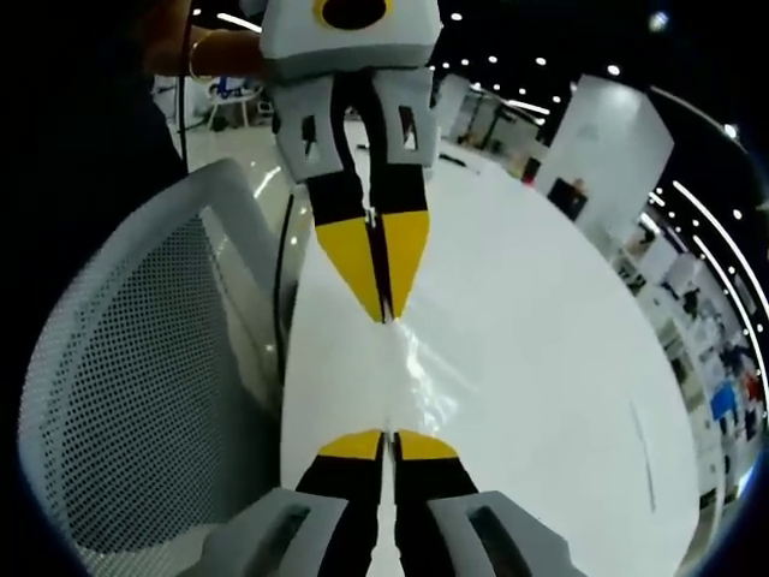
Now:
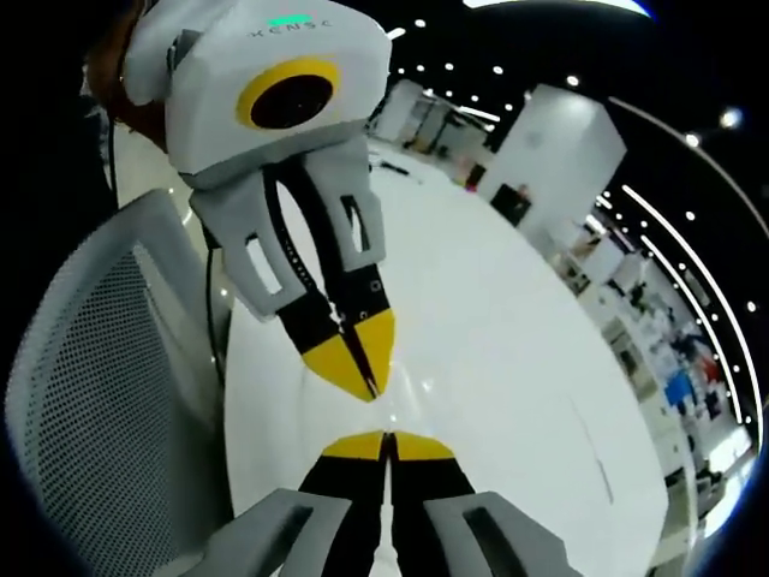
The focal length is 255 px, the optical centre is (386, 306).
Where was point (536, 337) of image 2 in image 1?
[593, 327]
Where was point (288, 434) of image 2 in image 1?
[348, 399]
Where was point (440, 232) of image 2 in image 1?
[499, 220]
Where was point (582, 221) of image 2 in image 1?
[636, 219]
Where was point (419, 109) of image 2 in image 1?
[469, 104]
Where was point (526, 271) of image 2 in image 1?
[584, 263]
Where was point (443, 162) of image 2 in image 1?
[498, 157]
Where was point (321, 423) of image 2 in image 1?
[382, 390]
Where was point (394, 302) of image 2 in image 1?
[458, 281]
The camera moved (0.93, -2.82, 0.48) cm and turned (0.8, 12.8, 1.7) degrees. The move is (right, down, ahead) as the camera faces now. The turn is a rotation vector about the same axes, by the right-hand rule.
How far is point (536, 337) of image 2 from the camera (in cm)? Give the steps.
Match in image 1: (593, 327)
Lens distortion: too large to triangulate
Estimated depth ≈ 50.2 cm
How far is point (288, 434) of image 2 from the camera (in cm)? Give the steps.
Match in image 1: (348, 399)
Lens distortion: too large to triangulate
Estimated depth ≈ 19.6 cm
